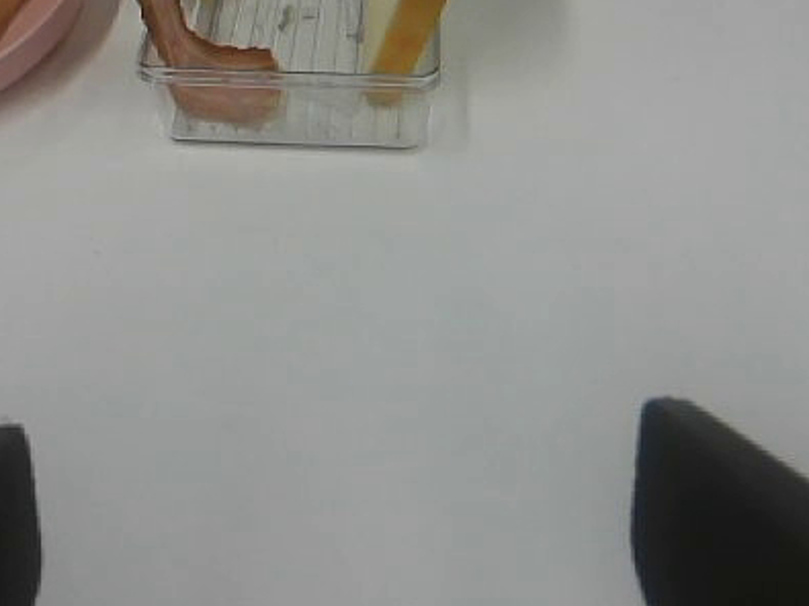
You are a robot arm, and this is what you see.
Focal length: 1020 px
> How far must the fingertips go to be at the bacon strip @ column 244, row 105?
34.6cm
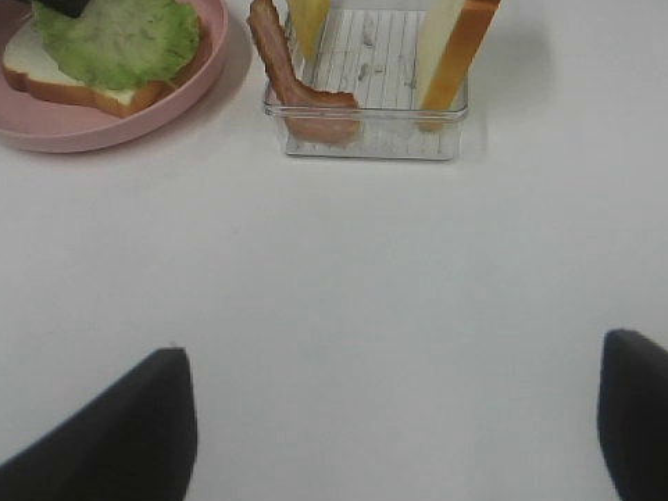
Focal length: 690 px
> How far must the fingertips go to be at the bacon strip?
34.6cm
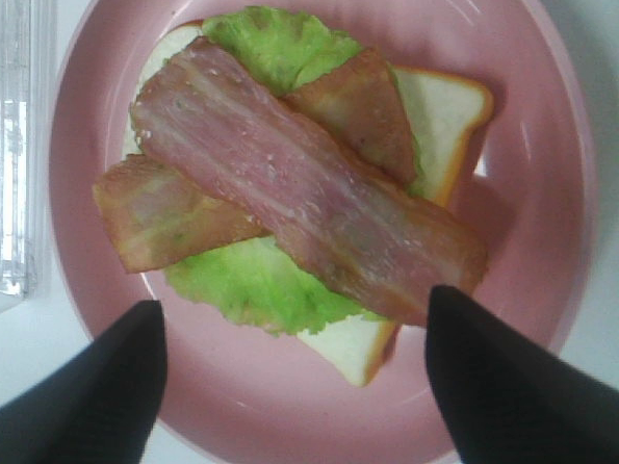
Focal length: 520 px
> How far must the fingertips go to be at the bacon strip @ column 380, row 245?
4.6cm
